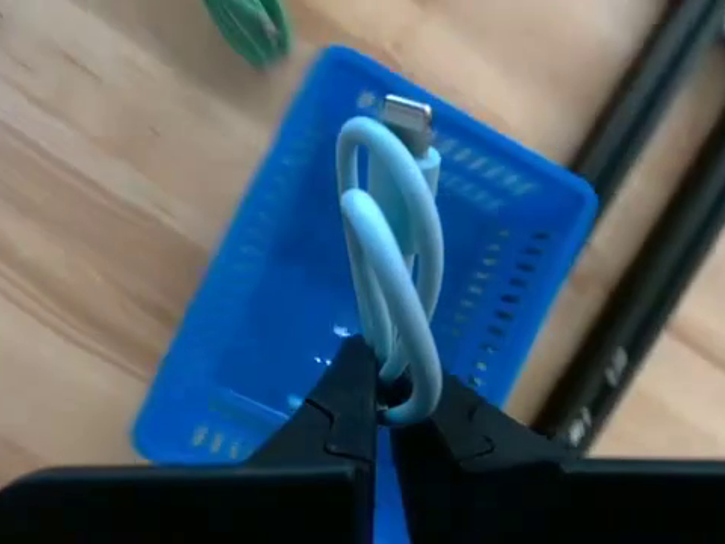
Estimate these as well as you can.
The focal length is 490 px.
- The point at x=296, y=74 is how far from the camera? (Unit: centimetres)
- 22.4 centimetres
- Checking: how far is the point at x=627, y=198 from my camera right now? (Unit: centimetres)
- 24.9 centimetres
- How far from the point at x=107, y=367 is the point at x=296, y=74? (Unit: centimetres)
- 15.8 centimetres
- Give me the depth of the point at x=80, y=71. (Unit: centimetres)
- 20.6 centimetres
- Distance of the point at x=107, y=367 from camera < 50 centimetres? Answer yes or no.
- yes
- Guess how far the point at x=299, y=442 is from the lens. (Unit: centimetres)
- 6.2 centimetres
